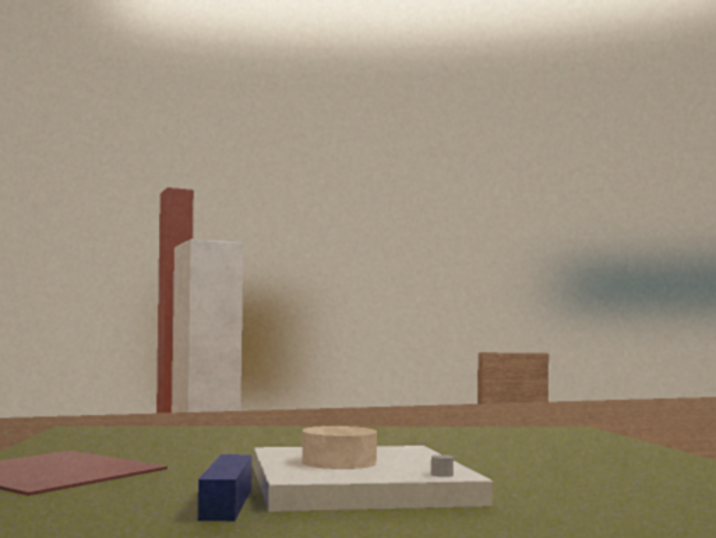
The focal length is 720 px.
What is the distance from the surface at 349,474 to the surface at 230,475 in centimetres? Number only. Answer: 7.5
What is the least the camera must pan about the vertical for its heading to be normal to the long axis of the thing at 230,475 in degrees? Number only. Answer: 88
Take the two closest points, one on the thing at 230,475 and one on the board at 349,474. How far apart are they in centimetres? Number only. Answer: 0.6
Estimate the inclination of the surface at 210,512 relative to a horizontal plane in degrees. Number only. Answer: 90
